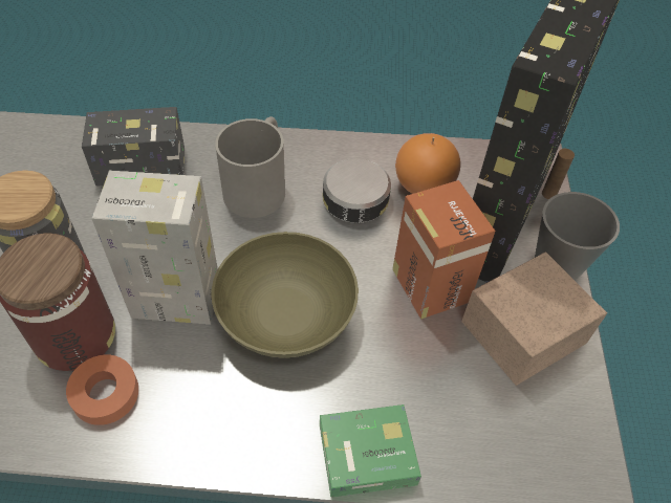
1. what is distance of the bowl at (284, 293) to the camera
In this image, the depth of the bowl at (284, 293) is roughly 77.0 cm.
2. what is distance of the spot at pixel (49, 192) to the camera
In this image, the depth of the spot at pixel (49, 192) is roughly 66.8 cm.
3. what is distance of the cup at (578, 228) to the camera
In this image, the depth of the cup at (578, 228) is roughly 80.7 cm.
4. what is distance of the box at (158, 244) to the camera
In this image, the depth of the box at (158, 244) is roughly 63.2 cm.
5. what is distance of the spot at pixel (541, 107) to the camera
In this image, the depth of the spot at pixel (541, 107) is roughly 58.9 cm.
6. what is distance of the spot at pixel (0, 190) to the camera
In this image, the depth of the spot at pixel (0, 190) is roughly 66.7 cm.
